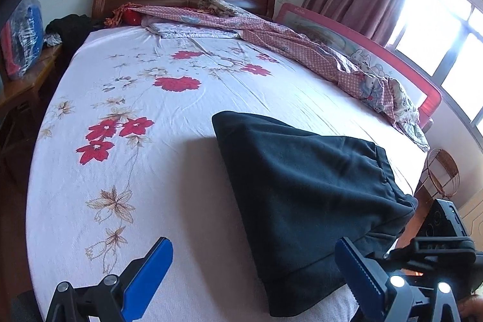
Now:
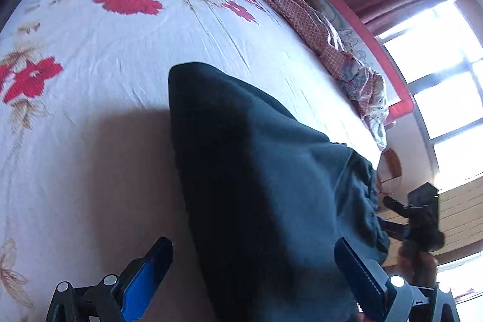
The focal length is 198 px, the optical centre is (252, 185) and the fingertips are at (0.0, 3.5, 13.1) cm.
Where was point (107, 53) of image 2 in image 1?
[176, 114]
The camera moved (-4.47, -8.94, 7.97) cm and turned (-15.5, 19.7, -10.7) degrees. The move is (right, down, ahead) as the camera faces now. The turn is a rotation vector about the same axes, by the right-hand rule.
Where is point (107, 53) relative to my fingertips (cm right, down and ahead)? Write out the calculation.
Match in image 1: (176, 114)
Lens distortion: too large to triangulate
Depth ≈ 11.2 cm
Right of the camera ≈ -13.2 cm
Down from the camera ≈ -12.0 cm
From the fingertips = (right, down, depth) - fingertips = (-13.2, -12.0, 11.2) - (0.0, 3.5, 13.1) = (-13.2, -15.5, -1.9) cm
Between the fingers? no
